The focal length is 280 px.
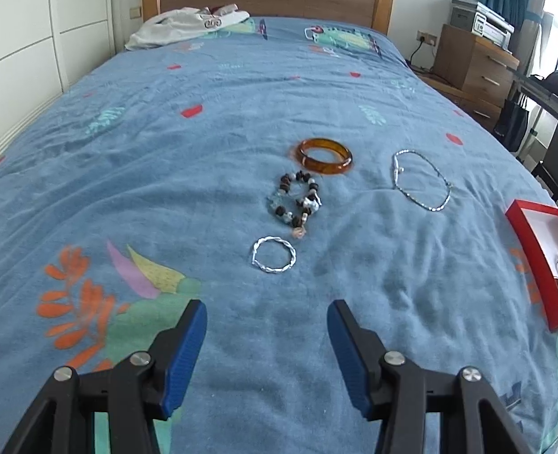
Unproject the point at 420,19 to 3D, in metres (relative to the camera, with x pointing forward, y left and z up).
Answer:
(1.322, -0.999, 1.441)

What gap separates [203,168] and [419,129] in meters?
0.449

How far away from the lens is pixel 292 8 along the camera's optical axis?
1283 mm

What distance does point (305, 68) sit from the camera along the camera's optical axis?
709mm

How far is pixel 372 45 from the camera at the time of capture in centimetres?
110.7

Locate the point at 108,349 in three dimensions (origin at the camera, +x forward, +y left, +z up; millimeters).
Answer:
(176, 137, -99)

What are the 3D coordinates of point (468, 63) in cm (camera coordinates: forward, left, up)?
(120.9, -121.1, 103.6)

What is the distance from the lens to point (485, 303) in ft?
0.737

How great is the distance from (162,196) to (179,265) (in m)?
0.090

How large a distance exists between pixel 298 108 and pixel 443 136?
1.064ft

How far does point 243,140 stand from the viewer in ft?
1.217

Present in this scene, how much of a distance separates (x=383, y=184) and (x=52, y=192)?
1.466ft

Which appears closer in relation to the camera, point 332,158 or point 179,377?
point 179,377

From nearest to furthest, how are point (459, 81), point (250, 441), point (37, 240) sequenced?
point (250, 441) → point (37, 240) → point (459, 81)

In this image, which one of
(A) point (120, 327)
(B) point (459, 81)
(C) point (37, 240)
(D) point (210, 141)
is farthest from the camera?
(B) point (459, 81)

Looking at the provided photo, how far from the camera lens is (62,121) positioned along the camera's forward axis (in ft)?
1.445

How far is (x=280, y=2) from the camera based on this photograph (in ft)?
4.101

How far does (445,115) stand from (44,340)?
3.014 feet

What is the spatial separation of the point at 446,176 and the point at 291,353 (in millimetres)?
366

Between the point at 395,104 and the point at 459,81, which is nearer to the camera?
the point at 395,104

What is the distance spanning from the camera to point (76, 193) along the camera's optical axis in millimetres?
273

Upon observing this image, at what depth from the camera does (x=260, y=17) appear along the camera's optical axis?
1.151m
